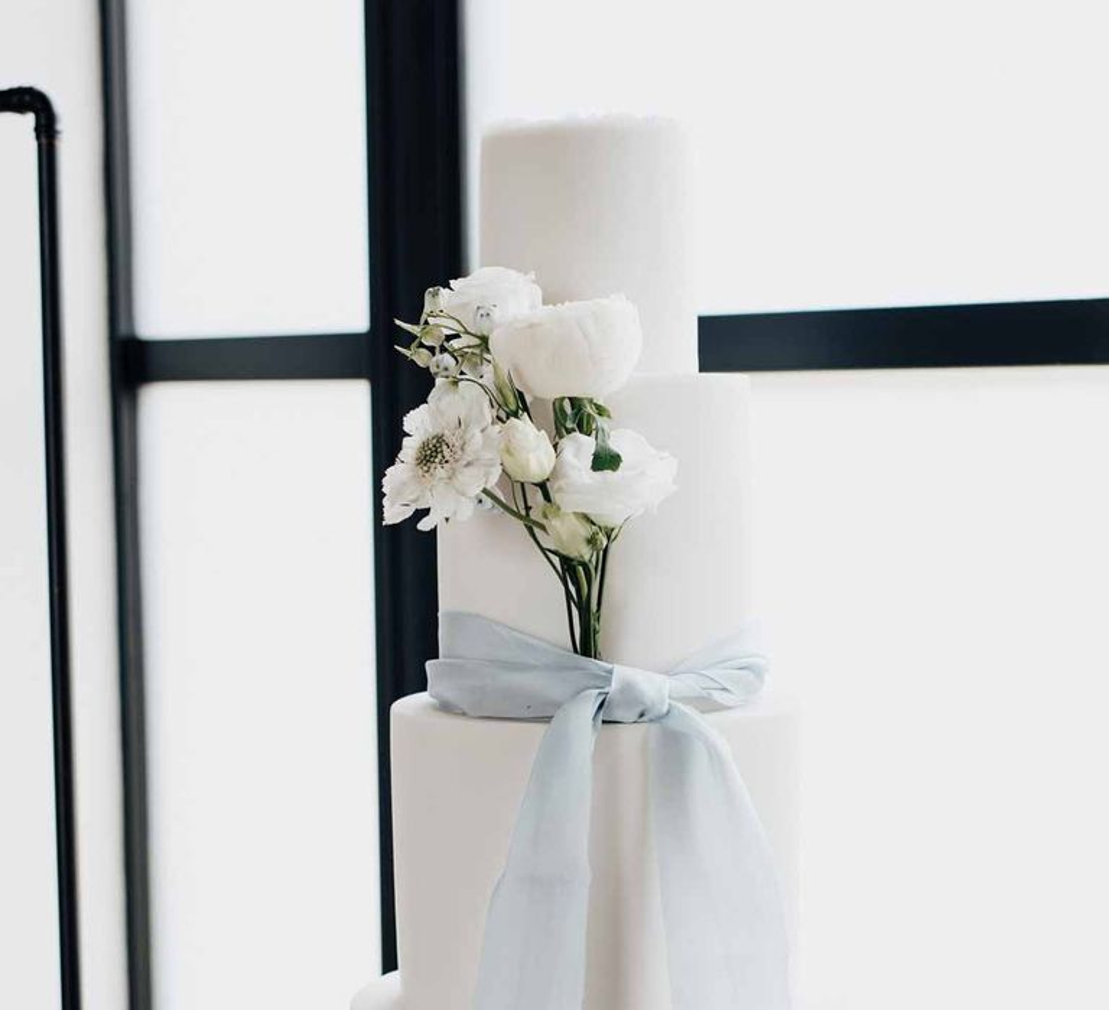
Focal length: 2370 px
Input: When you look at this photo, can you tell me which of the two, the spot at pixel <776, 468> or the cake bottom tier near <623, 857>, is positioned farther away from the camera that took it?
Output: The spot at pixel <776, 468>
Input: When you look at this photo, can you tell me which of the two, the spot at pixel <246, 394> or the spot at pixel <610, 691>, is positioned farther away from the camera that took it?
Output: The spot at pixel <246, 394>
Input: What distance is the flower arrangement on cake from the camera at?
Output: 1124 mm
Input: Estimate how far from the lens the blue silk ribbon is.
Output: 1146 mm
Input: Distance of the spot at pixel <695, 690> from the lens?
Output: 1176 mm
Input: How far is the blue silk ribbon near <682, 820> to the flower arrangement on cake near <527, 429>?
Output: 204 mm
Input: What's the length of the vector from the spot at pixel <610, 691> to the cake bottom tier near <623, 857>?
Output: 84 mm
